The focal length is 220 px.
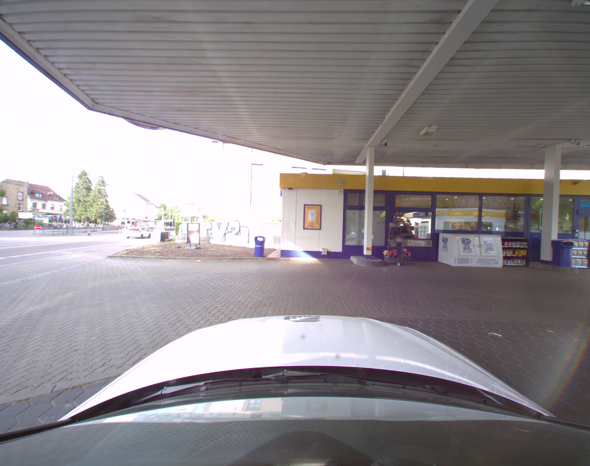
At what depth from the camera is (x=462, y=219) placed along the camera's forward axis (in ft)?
45.4

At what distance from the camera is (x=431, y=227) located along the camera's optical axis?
9.12m

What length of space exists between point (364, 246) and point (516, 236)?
6261 millimetres

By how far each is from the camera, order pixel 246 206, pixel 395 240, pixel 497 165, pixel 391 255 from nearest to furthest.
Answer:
pixel 391 255 < pixel 395 240 < pixel 497 165 < pixel 246 206

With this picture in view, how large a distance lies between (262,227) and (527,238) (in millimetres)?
13117

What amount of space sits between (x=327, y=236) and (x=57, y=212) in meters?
98.3

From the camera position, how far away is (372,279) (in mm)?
6177

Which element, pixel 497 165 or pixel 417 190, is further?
pixel 497 165

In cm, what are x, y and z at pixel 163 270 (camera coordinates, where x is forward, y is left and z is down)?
(780, 478, 135)

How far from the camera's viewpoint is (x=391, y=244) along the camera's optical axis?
8182 millimetres

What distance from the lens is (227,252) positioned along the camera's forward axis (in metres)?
11.5

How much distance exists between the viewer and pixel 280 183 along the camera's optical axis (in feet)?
30.4

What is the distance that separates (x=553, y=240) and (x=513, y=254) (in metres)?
1.21

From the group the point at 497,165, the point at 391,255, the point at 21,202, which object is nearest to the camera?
the point at 391,255

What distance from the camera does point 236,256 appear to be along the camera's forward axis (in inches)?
395

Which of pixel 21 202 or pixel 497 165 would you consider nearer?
pixel 497 165

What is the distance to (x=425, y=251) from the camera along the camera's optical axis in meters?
9.25

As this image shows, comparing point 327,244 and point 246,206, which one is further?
point 246,206

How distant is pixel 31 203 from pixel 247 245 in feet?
284

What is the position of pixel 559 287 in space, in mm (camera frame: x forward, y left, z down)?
(5810, -6851, 1447)

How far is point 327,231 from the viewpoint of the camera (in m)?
9.35

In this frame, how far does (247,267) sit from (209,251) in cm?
452

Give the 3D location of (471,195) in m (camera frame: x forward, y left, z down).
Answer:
(9.75, -7.59, -1.56)
